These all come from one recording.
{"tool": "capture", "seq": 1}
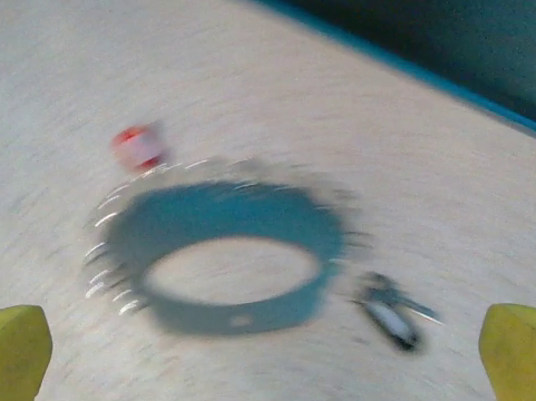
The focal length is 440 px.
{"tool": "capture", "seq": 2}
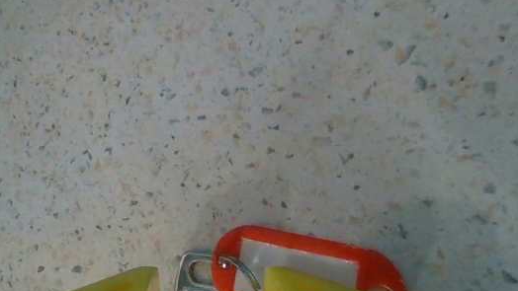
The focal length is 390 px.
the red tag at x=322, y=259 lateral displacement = 2.8cm right
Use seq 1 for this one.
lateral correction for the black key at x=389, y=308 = right
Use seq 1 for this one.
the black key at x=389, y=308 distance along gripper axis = 14.9cm
